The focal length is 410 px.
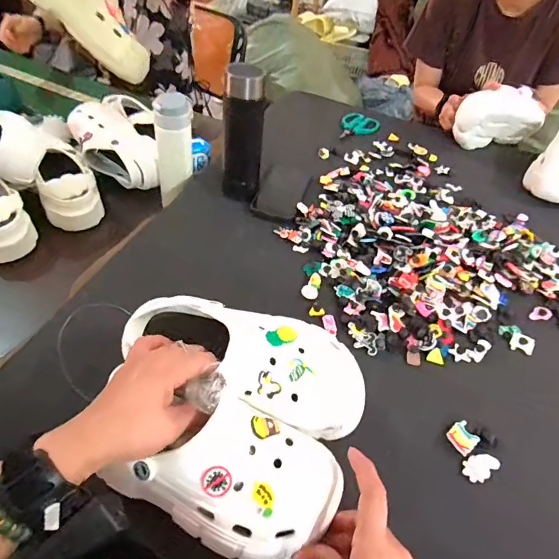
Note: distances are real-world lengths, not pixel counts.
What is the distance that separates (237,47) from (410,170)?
0.92m

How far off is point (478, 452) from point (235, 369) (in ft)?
0.92

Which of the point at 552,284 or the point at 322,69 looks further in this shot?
the point at 322,69

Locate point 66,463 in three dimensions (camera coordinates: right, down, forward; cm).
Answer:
(-15.1, 13.1, 29.1)

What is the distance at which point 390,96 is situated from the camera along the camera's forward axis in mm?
2244

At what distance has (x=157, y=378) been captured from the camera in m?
0.33

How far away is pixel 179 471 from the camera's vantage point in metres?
0.33

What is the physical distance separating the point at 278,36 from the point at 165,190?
1.62 metres

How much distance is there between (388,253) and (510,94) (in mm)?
544

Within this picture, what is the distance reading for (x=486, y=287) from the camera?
60.7 cm

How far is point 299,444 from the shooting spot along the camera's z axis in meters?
0.36

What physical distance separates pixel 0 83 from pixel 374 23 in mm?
2011

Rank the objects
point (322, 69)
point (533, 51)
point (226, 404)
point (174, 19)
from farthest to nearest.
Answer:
1. point (322, 69)
2. point (174, 19)
3. point (533, 51)
4. point (226, 404)

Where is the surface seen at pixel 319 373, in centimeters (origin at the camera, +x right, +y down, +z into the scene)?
(3.8, 8.9, 38.6)

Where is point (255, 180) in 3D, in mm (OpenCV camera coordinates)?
(-40, -166, 688)

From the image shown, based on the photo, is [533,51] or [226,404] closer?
[226,404]

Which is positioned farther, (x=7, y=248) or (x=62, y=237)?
(x=62, y=237)

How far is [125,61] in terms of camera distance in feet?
2.82

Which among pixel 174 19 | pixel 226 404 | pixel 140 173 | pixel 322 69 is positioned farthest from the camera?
pixel 322 69

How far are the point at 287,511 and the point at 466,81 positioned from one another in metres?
1.09

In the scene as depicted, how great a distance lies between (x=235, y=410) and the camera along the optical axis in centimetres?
34.9

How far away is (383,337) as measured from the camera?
1.740 ft

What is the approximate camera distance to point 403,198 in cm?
70.3
